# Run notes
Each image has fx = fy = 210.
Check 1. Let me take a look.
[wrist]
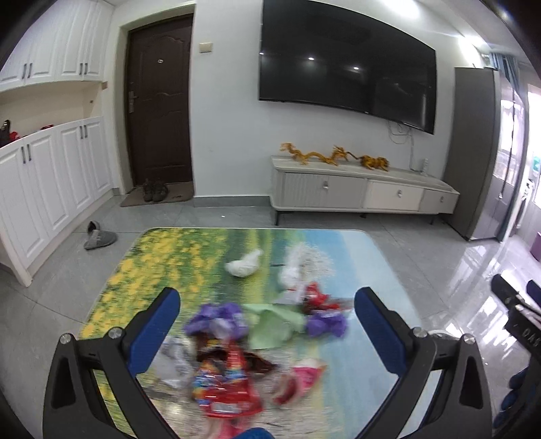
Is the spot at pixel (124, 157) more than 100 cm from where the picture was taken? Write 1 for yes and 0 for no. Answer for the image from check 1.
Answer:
1
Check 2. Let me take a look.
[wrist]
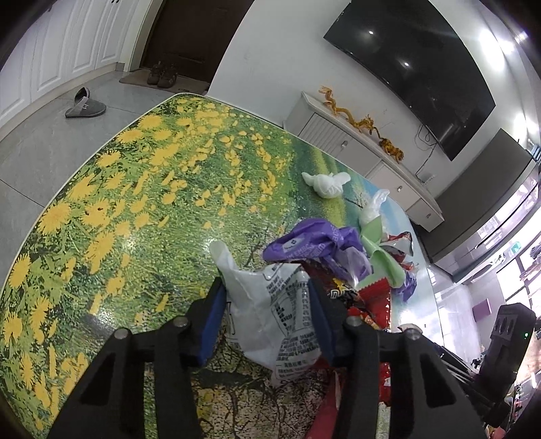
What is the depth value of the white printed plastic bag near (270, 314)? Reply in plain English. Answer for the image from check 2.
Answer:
About 11.2 cm from the camera.
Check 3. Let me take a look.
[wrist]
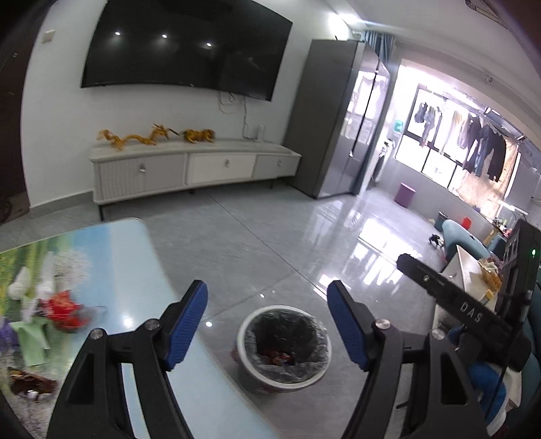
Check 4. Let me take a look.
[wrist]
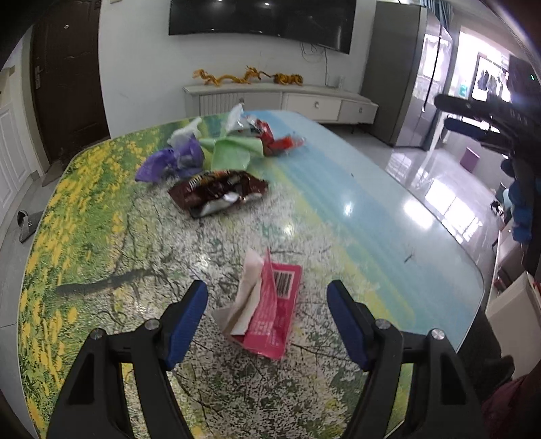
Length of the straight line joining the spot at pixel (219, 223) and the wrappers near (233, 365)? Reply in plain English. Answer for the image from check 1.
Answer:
The distance is about 130.9 cm.
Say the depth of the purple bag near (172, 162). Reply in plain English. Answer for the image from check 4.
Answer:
Close to 23.5 cm.
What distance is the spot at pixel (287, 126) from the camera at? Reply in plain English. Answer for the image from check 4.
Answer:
It's 41.1 cm away.
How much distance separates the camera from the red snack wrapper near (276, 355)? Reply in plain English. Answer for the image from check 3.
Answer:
Roughly 55.9 cm.
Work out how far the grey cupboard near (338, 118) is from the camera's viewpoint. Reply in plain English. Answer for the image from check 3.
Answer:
164.8 cm, roughly.
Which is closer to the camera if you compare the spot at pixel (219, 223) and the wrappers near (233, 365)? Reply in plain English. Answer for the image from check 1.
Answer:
I'd say the wrappers near (233, 365).
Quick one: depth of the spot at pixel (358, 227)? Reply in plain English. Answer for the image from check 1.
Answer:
The camera is 142.1 cm from the spot at pixel (358, 227).
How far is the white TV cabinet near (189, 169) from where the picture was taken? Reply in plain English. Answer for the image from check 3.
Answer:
129.5 cm, roughly.
